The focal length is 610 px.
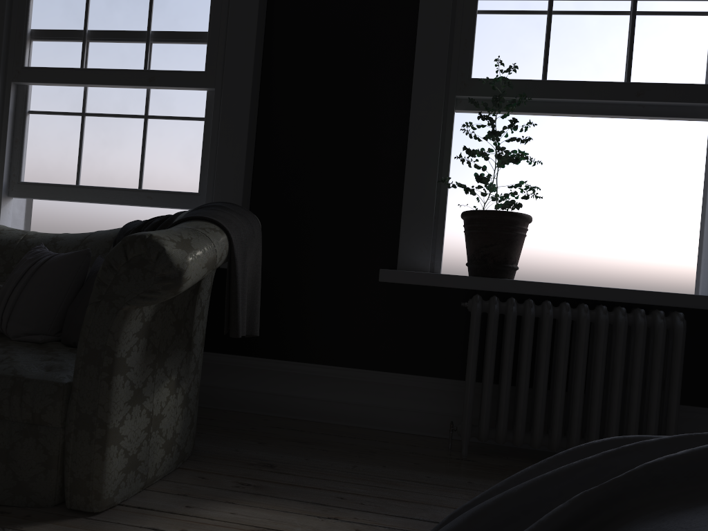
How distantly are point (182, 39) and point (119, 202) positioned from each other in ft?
3.49

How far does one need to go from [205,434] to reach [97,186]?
176 centimetres

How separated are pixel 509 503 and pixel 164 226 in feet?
7.98

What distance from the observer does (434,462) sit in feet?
9.65

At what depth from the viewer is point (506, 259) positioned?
10.3 ft

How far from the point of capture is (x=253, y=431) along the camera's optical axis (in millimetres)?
3223

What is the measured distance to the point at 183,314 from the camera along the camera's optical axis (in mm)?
2424

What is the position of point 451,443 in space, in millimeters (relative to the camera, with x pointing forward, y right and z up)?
(3330, 531, -900)

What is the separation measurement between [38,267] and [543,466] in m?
2.50

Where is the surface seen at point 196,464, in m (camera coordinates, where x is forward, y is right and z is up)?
(2.61, -0.67, -0.80)

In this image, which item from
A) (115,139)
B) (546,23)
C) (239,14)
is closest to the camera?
(546,23)

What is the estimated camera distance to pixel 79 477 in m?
2.02

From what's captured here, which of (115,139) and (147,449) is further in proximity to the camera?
(115,139)

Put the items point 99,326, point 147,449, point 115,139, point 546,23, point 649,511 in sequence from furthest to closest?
1. point 115,139
2. point 546,23
3. point 147,449
4. point 99,326
5. point 649,511

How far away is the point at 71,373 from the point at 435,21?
2.58m

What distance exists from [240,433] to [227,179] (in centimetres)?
144

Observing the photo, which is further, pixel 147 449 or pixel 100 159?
pixel 100 159

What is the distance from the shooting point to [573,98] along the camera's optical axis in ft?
10.7

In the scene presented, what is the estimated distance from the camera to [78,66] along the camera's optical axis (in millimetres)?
3817

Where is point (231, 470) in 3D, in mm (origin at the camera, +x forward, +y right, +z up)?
(2583, -514, -812)

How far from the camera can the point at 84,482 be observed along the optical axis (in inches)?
79.5

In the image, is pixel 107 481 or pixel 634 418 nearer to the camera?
pixel 107 481

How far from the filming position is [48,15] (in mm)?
3858
